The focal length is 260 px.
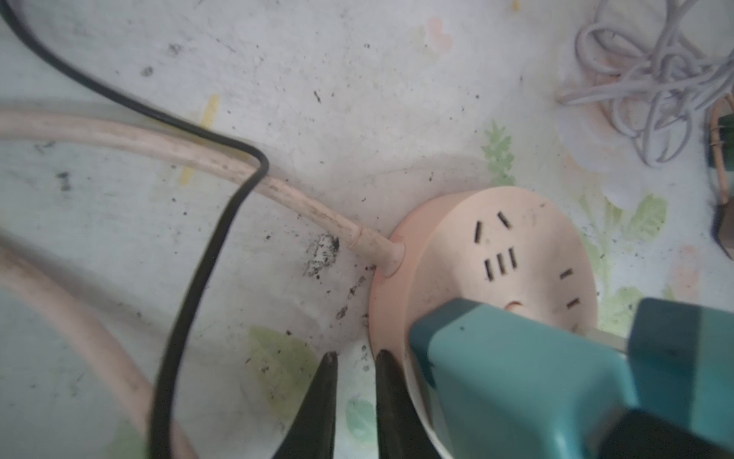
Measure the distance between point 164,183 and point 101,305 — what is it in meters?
0.041

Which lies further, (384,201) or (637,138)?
(637,138)

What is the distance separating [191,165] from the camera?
0.090 meters

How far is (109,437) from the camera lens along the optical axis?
81mm

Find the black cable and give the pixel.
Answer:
(212,255)

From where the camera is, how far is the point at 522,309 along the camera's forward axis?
0.099 meters

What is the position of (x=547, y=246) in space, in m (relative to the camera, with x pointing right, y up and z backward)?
(0.078, -0.010, -0.106)

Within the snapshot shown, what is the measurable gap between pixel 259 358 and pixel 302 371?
0.018 meters

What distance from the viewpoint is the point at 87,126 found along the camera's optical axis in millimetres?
80

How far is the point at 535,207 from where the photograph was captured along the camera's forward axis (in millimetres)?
105

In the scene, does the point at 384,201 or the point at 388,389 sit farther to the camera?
the point at 384,201

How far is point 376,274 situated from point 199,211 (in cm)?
7.0

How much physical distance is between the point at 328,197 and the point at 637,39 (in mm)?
231

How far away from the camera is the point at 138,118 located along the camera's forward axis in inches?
3.37

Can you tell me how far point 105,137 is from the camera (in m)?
0.082

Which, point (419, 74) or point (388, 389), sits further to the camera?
point (419, 74)

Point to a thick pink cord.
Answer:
(198,155)

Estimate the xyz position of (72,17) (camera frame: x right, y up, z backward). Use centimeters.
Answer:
(-9.0, 6.1, -8.1)

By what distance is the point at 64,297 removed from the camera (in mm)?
77
